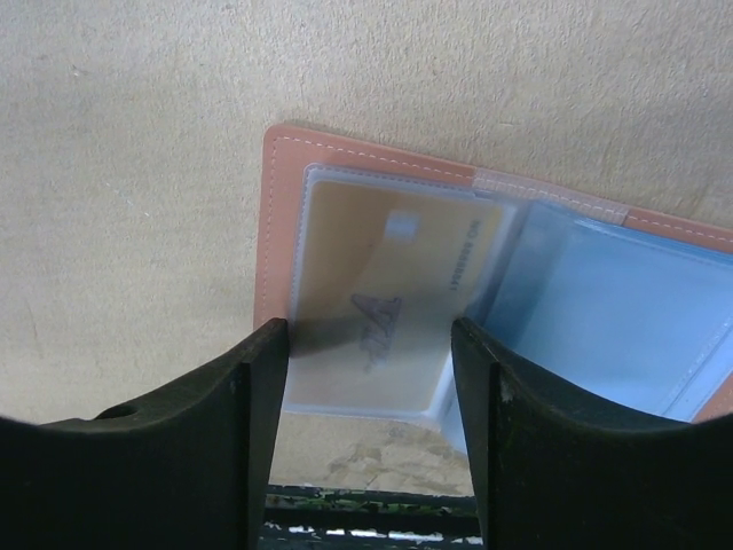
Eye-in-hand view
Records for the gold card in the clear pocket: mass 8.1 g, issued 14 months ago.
**Question:** Tell me how far it is between the surface at (223, 461) and the card holder at (274, 218). Use inches.
**Answer:** 3.1

**Question:** From where the camera is, is the surface at (223, 461) the more distant one compared to the card holder at (274, 218)?
**Answer:** no

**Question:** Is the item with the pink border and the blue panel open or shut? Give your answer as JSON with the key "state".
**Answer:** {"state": "open"}

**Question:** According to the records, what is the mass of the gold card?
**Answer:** The gold card has a recorded mass of 8.1 g.

**Question:** Compute the depth of the gold credit card at (391, 275) in camera coordinates. Use inches.
**Answer:** 5.7

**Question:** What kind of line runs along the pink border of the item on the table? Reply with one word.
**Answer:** Stitching

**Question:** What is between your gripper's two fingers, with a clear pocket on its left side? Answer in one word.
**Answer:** Wallet

